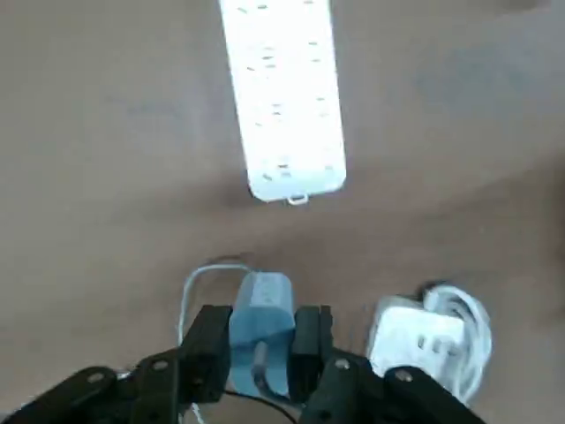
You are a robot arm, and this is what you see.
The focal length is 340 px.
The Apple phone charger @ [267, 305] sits 12.9 centimetres from the camera.
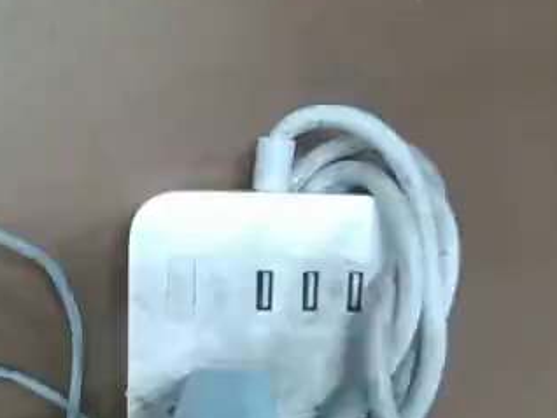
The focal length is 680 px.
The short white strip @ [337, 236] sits 20.1 centimetres from the camera.
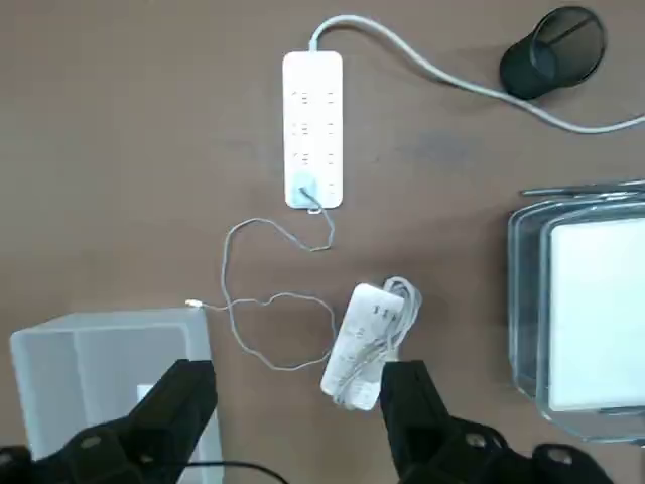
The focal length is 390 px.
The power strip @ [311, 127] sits 53.8 centimetres from the camera.
